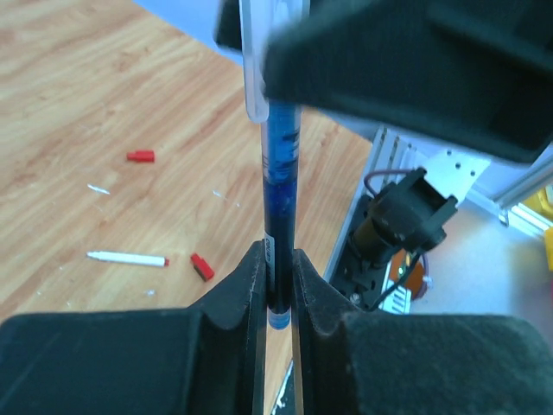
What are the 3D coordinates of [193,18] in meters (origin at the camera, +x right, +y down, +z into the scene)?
(-0.178, -0.384, 0.669)

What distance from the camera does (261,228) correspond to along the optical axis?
0.453m

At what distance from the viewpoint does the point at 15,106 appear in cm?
42.5

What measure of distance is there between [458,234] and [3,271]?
2.101ft

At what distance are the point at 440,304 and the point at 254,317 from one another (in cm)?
47.5

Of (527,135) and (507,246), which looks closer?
(527,135)

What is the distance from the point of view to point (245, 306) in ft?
0.269

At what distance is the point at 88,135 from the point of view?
0.439 m

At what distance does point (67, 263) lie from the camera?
1.130ft

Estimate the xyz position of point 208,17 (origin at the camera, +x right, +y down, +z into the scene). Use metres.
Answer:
(-0.144, -0.379, 0.658)

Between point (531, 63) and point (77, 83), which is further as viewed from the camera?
point (77, 83)

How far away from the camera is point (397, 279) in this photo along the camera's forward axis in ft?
1.580

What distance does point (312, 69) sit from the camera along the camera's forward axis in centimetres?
5.9

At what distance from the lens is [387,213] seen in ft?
1.252

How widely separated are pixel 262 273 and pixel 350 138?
1.859ft

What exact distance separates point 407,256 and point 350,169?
0.177 meters

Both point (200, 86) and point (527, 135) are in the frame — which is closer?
point (527, 135)
